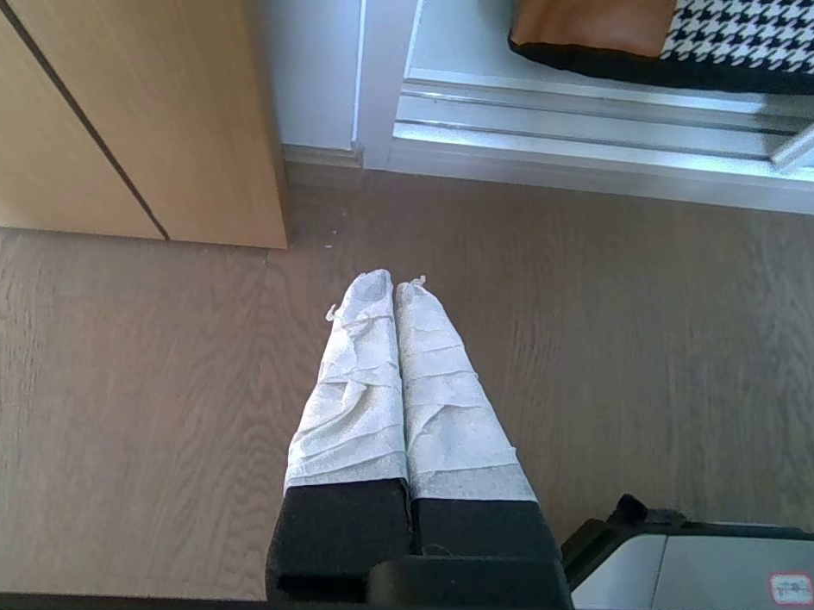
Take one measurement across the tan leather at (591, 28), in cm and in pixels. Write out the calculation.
True size ≈ 18.4 cm
Opposite edges: (512, 28), (669, 28)
Apparent size = 669 − 512 = 157 px
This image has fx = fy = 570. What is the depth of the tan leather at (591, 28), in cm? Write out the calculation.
Depth = focal length × true size ÷ apparent size = 570 × 18.4 ÷ 157 = 66.8 cm
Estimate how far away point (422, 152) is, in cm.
75.3
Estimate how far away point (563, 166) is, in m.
0.75
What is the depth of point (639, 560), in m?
0.42
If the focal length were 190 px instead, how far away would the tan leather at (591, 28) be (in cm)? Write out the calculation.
Depth = focal length × true size ÷ apparent size = 190 × 18.4 ÷ 157 = 22.3 cm
